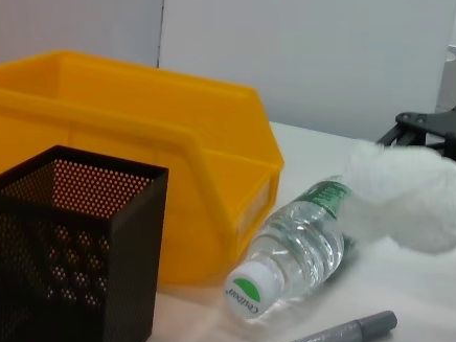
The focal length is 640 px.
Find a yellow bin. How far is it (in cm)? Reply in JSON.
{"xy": [100, 115], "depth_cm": 42.1}
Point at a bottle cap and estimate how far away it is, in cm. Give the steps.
Pixel: (254, 287)
Endpoints: (232, 308), (271, 270)
Size in pixels = sqrt((271 - 232)**2 + (308 - 270)**2) = 54 px
Physical size ~ 3.4 cm
Depth = focal length * physical size / size in pixels = 640 * 3.4 / 54 = 40.3 cm
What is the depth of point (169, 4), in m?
0.898
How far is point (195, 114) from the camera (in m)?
0.549
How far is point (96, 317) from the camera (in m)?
0.322
